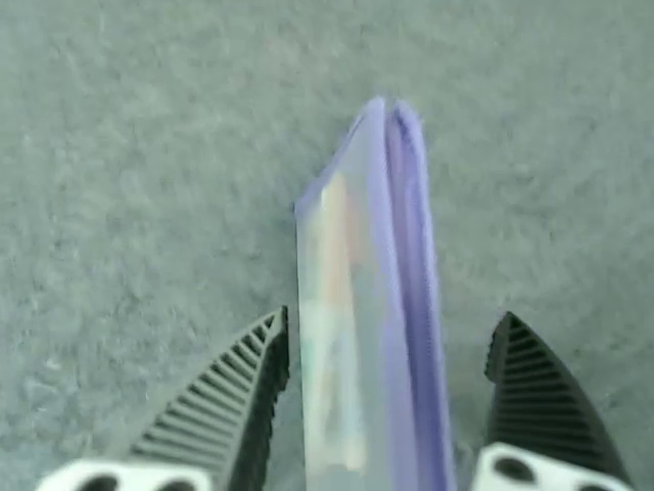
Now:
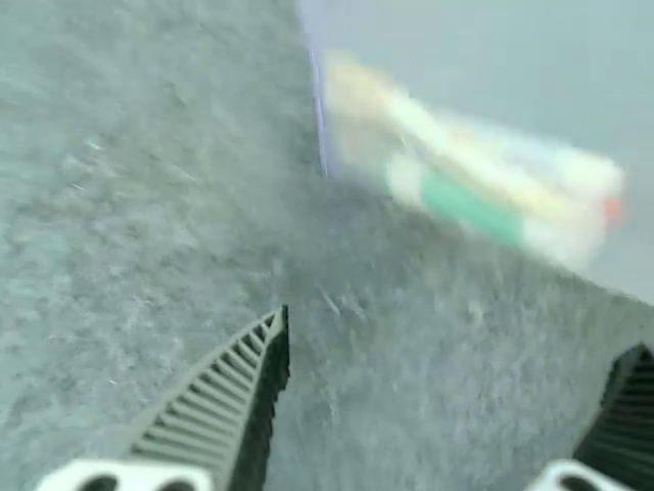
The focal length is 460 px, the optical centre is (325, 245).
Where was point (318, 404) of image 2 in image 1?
out of view
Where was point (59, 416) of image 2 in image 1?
out of view
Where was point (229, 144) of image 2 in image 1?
[185, 328]
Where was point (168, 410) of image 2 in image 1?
on the gripper
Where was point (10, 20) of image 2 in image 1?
out of view
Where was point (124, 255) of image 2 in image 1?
hidden
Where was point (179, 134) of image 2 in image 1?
[134, 330]
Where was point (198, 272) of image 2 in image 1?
hidden
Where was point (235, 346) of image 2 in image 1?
on the gripper
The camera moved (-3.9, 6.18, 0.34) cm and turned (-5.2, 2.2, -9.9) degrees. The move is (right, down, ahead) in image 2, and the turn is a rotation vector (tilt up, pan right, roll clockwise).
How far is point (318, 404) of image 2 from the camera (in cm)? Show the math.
Match in image 1: out of view, so can't triangulate
Depth by eye ≈ 23.3 cm
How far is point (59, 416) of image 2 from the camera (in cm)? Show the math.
Match in image 1: out of view, so can't triangulate
Depth by eye ≈ 20.2 cm
